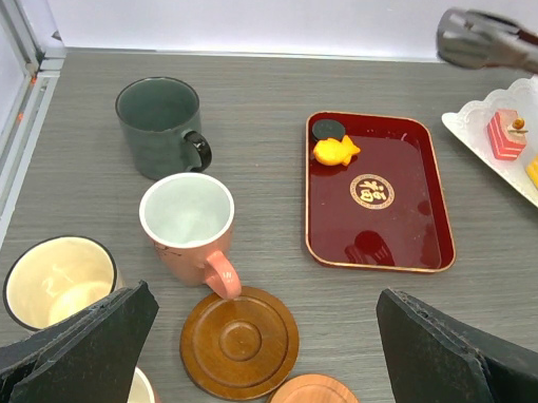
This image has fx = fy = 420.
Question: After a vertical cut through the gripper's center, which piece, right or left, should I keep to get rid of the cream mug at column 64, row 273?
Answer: right

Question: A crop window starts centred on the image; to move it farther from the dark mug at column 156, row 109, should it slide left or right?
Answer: right

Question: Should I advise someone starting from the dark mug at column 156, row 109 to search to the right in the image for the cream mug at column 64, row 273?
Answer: no

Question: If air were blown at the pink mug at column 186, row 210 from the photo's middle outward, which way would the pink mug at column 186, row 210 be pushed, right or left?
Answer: left

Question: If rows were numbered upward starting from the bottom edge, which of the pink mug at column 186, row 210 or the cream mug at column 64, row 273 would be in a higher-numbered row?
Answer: the pink mug

